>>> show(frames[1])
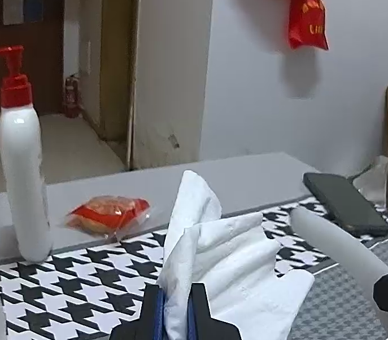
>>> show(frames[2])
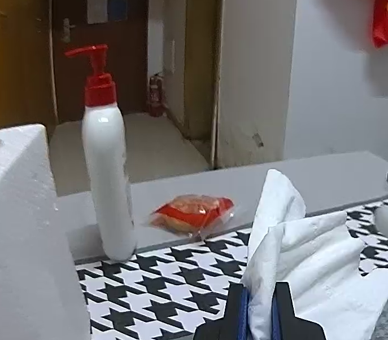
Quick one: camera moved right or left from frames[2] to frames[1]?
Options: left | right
right
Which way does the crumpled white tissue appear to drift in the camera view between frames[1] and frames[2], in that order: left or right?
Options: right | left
right
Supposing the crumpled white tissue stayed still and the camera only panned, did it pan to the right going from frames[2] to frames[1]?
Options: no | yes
yes
